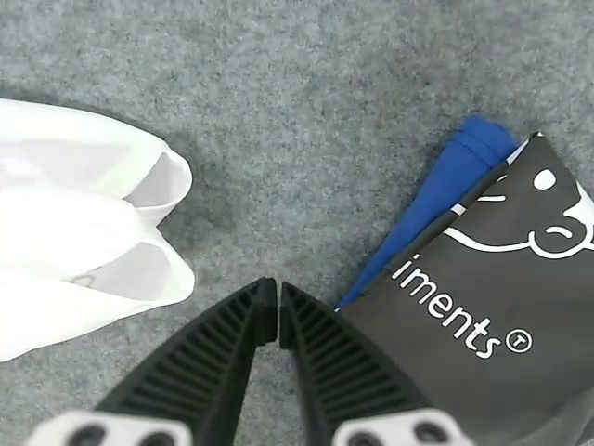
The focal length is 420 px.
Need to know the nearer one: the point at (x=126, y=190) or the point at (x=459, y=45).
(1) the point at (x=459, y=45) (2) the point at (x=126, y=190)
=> 2
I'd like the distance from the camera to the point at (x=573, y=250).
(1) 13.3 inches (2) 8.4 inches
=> 2
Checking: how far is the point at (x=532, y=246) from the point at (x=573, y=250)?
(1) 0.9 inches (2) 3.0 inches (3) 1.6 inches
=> 1
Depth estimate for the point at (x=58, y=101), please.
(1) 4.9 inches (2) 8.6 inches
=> 2
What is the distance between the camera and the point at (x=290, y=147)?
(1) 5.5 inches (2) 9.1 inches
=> 2
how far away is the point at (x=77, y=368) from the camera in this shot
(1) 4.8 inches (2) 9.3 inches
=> 2
